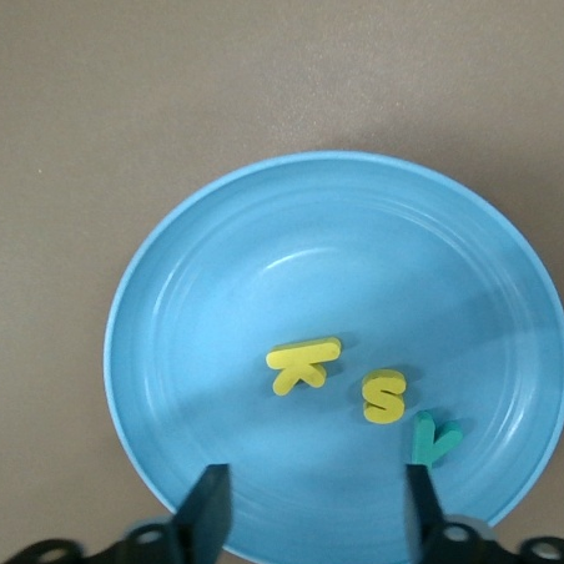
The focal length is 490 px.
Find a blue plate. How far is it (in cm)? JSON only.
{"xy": [194, 301], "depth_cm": 21.1}
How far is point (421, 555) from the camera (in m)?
0.11
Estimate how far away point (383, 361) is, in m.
0.22
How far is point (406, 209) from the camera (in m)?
0.20
